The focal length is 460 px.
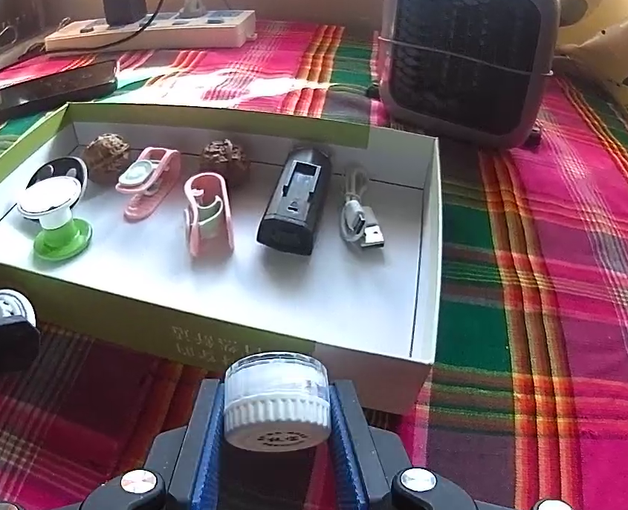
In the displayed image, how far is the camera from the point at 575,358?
0.591ft

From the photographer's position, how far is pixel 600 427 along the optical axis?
155mm

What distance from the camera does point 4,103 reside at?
1.088 feet

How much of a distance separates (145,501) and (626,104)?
62.3 centimetres

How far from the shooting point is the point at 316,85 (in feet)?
1.20

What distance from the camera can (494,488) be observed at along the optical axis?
0.14 meters

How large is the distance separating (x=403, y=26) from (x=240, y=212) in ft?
0.54

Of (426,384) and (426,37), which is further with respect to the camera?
(426,37)

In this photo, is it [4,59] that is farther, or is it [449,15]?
[4,59]

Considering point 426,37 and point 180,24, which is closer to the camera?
point 426,37

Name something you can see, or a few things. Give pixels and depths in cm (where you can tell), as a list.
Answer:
- box (296, 335)
- small white jar (275, 401): 10.0 cm

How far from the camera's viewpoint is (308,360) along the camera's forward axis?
0.11 meters

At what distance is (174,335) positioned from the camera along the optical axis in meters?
0.15

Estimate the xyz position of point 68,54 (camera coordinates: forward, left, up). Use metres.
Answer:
(0.454, 0.288, 0.247)

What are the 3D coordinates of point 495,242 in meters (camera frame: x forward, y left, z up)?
(0.235, -0.098, 0.008)

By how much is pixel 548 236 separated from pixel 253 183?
6.82 inches

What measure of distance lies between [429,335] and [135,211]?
16.4cm

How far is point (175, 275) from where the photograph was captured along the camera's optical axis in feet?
0.66
